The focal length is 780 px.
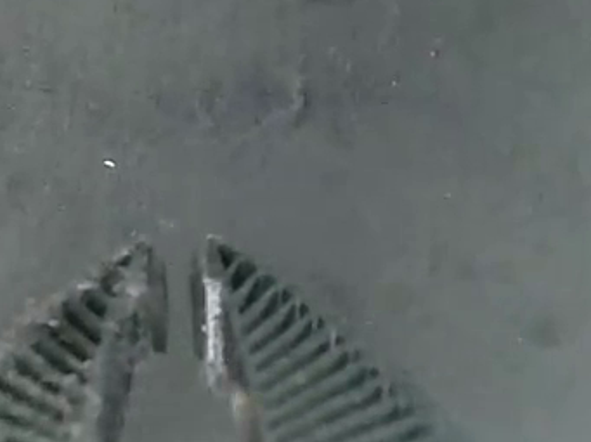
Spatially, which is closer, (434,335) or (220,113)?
(220,113)

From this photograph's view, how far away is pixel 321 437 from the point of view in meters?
0.089

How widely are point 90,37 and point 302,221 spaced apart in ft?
0.268

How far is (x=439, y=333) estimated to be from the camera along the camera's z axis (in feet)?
0.857

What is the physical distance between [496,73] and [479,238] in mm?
52

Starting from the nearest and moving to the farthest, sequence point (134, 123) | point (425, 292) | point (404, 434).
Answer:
point (404, 434)
point (134, 123)
point (425, 292)

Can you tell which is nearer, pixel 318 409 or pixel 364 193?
pixel 318 409

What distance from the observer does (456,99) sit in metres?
0.242

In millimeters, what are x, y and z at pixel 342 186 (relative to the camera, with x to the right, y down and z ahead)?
(14, -10, 237)

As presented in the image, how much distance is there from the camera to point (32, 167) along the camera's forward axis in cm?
20.4

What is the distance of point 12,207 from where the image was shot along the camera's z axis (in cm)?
20.5

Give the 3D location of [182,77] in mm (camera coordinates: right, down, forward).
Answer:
(-31, -40, 213)

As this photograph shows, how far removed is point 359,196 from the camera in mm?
240

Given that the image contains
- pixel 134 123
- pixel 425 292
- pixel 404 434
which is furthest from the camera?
pixel 425 292

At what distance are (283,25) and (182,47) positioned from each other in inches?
1.16

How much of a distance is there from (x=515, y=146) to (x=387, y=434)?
0.586ft

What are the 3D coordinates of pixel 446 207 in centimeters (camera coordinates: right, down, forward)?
(4.7, -0.5, 25.0)

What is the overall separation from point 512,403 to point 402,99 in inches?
4.43

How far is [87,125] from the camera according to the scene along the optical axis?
20.7 centimetres

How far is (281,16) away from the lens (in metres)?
0.218

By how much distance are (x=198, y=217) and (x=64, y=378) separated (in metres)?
0.131

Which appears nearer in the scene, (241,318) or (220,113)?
(241,318)

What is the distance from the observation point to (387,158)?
239 millimetres
